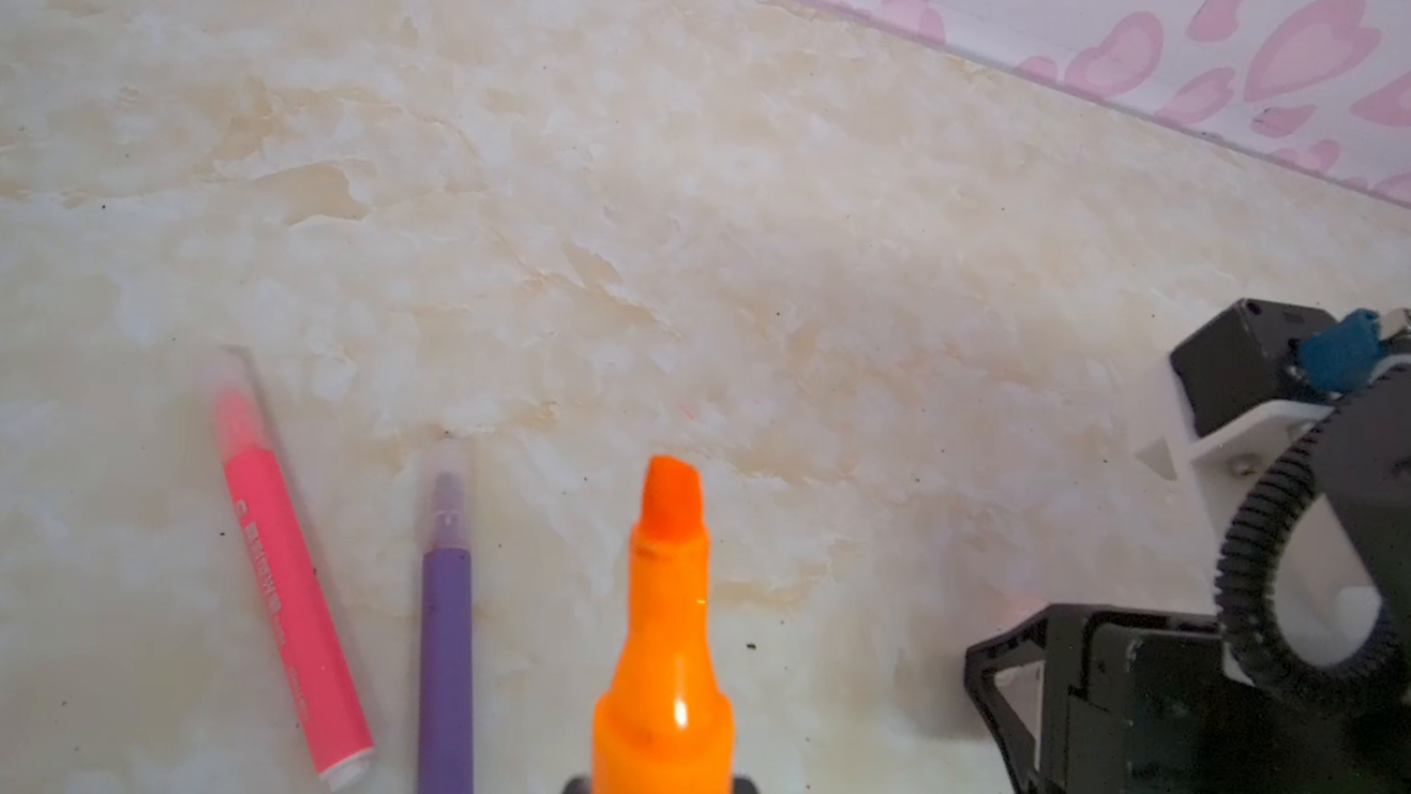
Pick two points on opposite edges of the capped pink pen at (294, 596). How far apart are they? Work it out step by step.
Physical span ≈ 12.4 cm
Endpoints: (228, 384), (350, 777)
Span in the image = √((350 − 228)² + (777 − 384)²) = 412 px
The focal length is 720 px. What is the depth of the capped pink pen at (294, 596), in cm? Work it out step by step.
Distance = focal length × physical span / span in the image = 720 × 12.4 / 412 = 21.7 cm
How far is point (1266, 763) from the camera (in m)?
0.162
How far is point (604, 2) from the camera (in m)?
0.390
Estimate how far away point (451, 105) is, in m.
0.327
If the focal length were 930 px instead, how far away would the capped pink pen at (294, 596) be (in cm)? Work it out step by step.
Distance = focal length × physical span / span in the image = 930 × 12.4 / 412 = 28.0 cm
